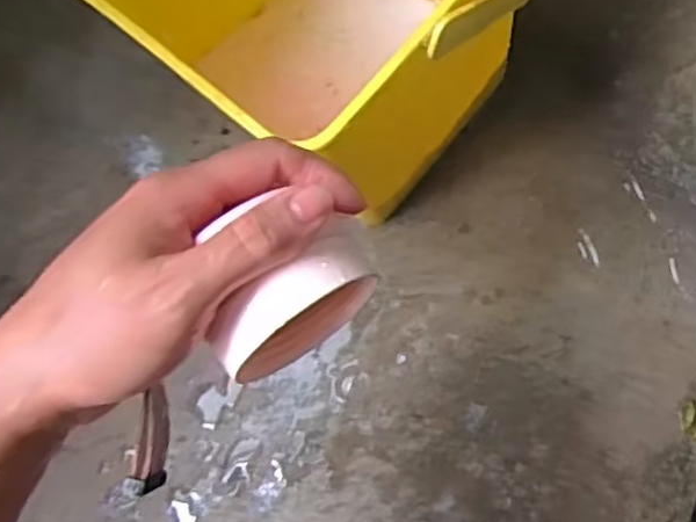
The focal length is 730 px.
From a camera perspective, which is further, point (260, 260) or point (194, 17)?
point (194, 17)

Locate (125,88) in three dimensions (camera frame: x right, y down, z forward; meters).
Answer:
(-0.185, -0.151, 0.668)

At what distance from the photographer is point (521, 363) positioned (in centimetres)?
56.6

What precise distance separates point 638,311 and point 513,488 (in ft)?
0.551

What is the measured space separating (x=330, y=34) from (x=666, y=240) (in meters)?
0.343

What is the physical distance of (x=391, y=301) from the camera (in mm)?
591

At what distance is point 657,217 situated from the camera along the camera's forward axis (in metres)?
0.569

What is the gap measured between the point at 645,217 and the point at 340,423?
0.296 metres

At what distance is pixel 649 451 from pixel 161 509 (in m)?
0.370

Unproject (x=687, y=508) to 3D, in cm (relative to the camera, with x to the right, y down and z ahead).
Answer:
(25.3, 18.6, 52.1)

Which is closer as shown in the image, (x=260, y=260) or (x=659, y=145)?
(x=260, y=260)

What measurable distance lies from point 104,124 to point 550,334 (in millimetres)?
430

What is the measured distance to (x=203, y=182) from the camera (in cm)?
27.4

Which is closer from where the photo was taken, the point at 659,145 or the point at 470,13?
the point at 470,13

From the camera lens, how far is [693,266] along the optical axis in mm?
556

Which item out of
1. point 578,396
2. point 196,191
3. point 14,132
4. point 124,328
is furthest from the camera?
point 14,132

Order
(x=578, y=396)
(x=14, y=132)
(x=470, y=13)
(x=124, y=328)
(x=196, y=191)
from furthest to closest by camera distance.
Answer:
(x=14, y=132)
(x=578, y=396)
(x=470, y=13)
(x=196, y=191)
(x=124, y=328)

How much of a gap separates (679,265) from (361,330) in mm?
263

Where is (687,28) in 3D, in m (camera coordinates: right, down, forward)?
(0.305, -0.210, 0.597)

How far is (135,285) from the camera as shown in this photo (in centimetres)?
24.8

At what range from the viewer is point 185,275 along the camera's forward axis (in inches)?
9.70

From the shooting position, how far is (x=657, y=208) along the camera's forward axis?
0.571 meters

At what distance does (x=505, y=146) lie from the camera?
23.87 inches
